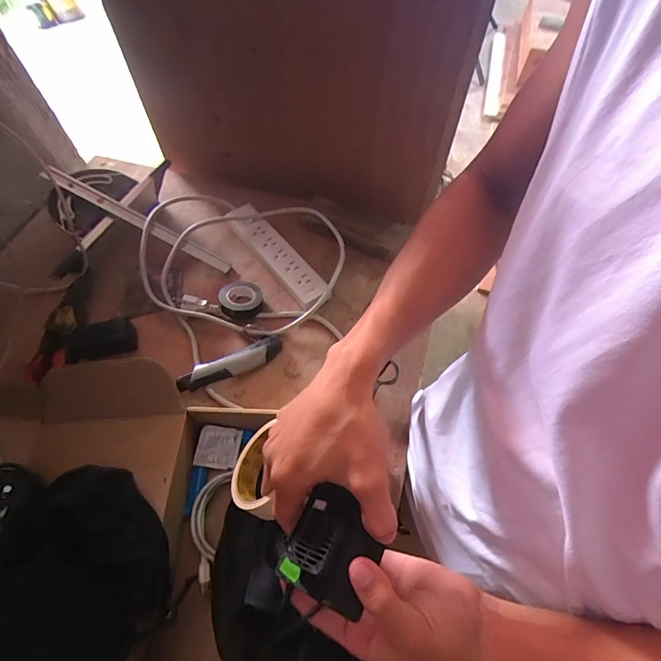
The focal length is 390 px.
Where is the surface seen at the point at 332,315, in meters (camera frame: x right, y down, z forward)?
(0.003, -0.023, 0.591)

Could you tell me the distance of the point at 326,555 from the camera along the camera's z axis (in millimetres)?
264

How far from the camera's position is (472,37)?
516 mm

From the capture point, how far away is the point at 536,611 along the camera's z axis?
29.5cm

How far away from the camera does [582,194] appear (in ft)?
0.67

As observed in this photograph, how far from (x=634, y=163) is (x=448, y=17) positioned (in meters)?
0.53

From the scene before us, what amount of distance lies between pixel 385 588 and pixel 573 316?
0.689ft

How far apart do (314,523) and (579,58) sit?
0.34m

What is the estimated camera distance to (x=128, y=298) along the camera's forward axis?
618 mm

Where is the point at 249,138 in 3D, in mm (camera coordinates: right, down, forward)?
(-146, -346, 703)

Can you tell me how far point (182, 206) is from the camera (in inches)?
26.67

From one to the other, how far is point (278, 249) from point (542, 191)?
44.1 centimetres

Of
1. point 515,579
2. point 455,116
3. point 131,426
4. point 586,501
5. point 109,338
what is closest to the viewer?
point 586,501

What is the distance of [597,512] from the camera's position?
0.761ft

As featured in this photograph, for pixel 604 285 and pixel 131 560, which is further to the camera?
pixel 131 560

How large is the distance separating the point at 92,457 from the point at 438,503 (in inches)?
14.92

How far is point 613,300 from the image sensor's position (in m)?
0.19

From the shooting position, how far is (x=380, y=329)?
305mm

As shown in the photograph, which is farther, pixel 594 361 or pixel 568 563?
pixel 568 563

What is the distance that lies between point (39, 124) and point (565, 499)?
3.115 ft

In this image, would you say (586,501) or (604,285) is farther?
(586,501)

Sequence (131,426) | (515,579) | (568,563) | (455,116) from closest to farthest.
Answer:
(568,563), (515,579), (131,426), (455,116)

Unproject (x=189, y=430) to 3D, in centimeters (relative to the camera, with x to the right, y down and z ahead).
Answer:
(-16.0, 11.3, 44.1)
